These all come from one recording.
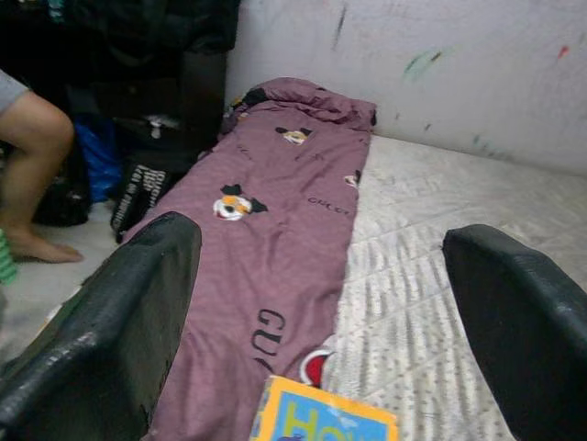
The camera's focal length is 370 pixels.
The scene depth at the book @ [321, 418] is 43.9 centimeters.
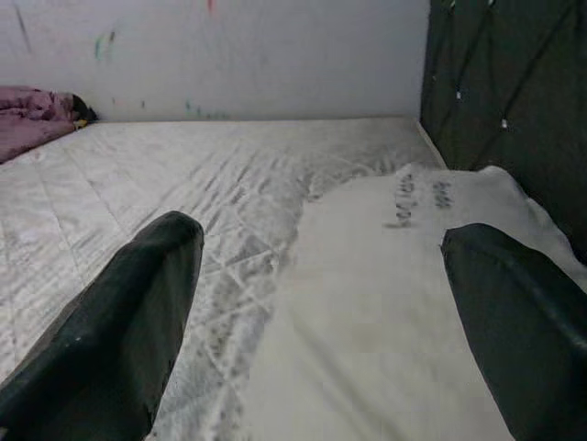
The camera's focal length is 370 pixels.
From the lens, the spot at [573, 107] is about 41.3 centimeters away.
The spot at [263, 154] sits 105.3 centimeters from the camera.
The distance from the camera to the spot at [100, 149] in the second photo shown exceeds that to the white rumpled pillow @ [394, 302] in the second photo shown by 89.4 centimeters.
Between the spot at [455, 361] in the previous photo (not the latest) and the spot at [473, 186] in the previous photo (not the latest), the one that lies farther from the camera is the spot at [473, 186] in the previous photo (not the latest).
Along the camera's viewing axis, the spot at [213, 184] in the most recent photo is 89.6 centimeters out.
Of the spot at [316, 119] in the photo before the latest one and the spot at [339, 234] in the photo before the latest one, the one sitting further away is the spot at [316, 119] in the photo before the latest one.
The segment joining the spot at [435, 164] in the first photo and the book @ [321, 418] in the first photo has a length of 101.5 centimeters.
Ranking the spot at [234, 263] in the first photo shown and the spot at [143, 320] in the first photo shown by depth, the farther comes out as the spot at [234, 263] in the first photo shown.
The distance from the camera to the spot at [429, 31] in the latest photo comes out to 113.1 centimeters.
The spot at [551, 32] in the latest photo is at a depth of 45.8 centimeters.
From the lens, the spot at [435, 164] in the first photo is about 125.4 centimeters away.
